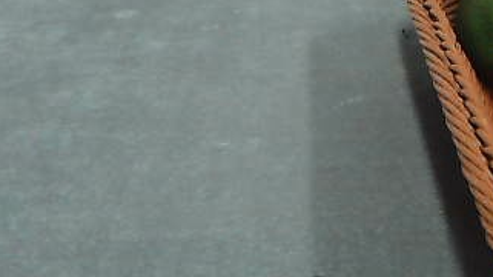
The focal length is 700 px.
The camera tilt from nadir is 57°.
